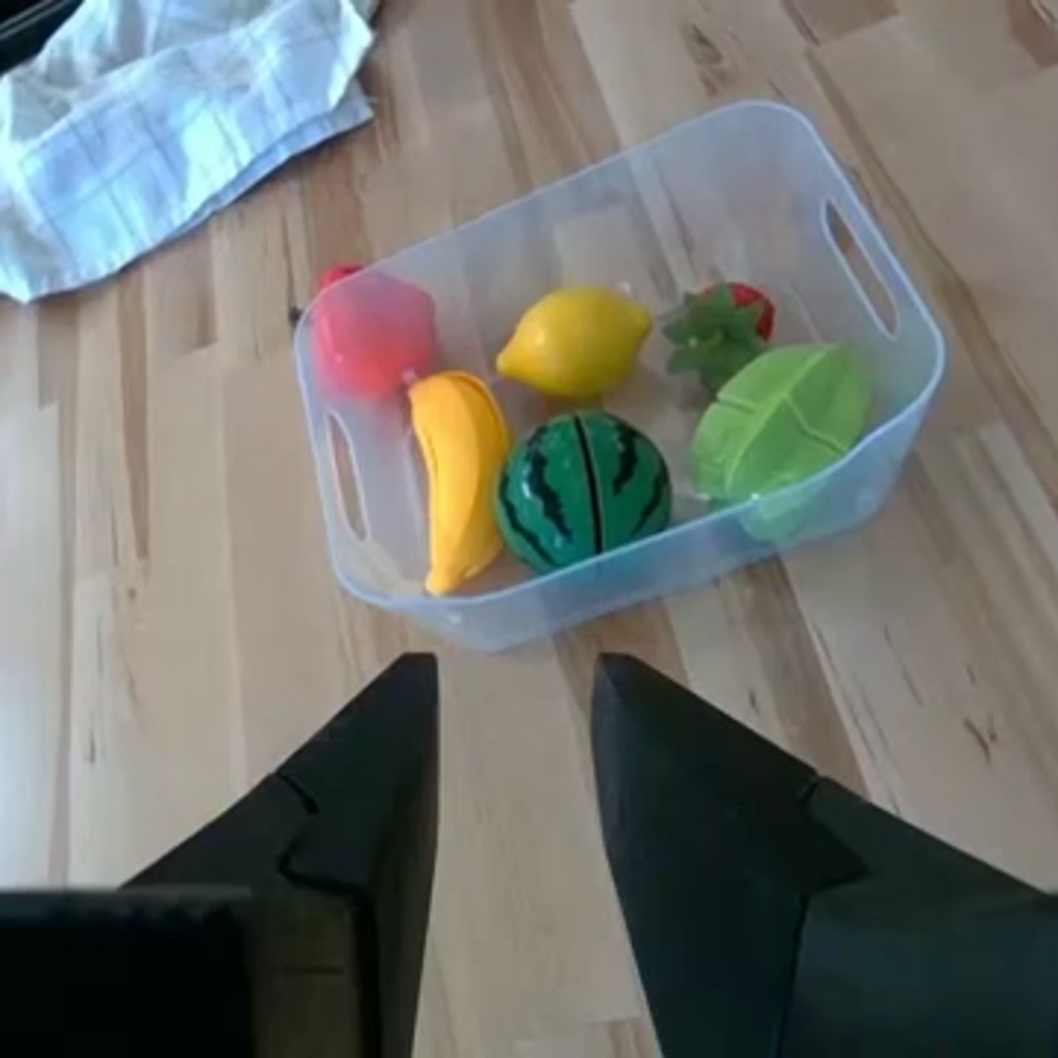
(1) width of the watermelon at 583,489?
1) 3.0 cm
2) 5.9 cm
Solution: 2) 5.9 cm
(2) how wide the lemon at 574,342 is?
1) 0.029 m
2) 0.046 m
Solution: 2) 0.046 m
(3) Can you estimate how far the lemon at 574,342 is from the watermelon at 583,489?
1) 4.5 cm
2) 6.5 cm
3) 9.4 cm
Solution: 2) 6.5 cm
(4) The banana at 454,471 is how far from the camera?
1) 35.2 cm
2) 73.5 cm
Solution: 1) 35.2 cm
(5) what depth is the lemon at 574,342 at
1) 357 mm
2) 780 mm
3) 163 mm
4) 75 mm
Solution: 1) 357 mm
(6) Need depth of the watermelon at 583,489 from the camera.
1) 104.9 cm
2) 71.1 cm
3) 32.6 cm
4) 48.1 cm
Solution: 3) 32.6 cm
